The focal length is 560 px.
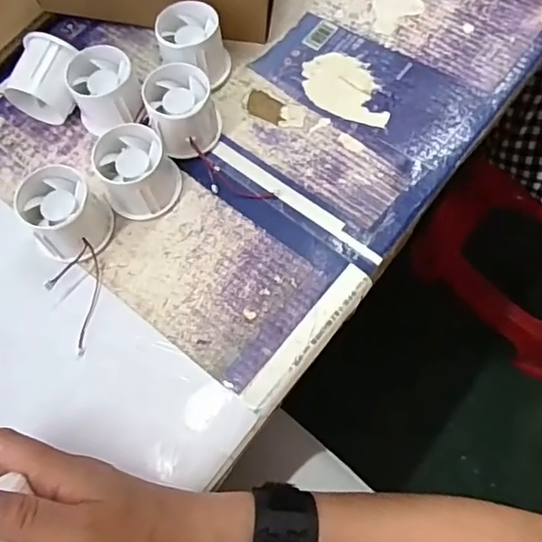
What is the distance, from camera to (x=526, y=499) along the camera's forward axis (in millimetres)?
1033

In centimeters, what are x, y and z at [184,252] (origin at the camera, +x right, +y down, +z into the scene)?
(-6.5, -1.5, 41.5)

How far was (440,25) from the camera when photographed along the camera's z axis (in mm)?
482

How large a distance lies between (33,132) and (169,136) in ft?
0.431

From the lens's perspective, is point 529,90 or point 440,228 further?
point 440,228

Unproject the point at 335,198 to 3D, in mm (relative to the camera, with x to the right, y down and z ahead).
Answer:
(48, -57, 423)

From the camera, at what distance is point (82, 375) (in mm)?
385

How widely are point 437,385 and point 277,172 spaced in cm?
75.1

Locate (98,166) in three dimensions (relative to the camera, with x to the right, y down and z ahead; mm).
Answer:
(-123, -75, 395)

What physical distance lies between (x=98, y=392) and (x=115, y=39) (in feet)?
1.039

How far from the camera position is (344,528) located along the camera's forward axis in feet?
1.044

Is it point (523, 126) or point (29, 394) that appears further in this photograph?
point (523, 126)

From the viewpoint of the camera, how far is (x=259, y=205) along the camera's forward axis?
16.69 inches

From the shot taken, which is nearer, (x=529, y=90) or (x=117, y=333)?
(x=117, y=333)

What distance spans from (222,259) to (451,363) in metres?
0.771

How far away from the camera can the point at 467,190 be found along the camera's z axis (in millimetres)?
986

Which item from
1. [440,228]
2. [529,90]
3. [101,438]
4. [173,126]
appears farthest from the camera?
[440,228]

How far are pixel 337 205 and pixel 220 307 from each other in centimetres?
11.6

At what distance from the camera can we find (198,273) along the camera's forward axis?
40.9 cm

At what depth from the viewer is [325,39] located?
48.6 cm

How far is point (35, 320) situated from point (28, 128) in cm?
17.3

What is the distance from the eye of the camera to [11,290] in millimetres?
405

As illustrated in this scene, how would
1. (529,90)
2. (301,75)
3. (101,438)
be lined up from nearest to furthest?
(101,438) < (301,75) < (529,90)
